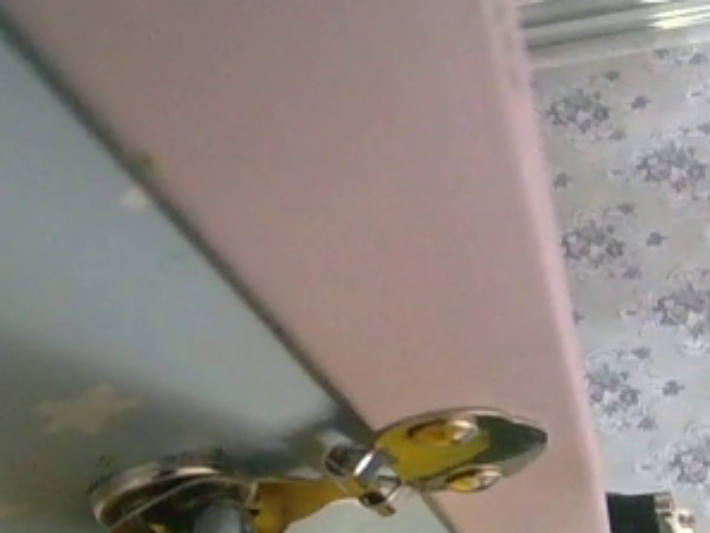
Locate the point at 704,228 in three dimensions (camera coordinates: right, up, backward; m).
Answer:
(0.262, 0.029, -0.756)

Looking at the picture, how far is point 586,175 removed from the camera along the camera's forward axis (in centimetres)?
79.3

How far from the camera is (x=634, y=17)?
0.801m

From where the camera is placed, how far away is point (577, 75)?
32.31 inches

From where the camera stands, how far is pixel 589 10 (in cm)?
80.4

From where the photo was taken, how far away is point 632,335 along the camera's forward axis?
0.746m

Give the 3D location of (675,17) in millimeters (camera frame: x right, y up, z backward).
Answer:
(253, 199, -794)

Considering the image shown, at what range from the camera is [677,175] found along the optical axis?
2.537ft

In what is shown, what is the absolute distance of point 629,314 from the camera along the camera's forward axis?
75.2cm

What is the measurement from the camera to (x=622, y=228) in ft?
2.535

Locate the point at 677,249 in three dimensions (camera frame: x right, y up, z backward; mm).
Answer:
(243, 13, -756)

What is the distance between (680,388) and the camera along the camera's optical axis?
72.6cm
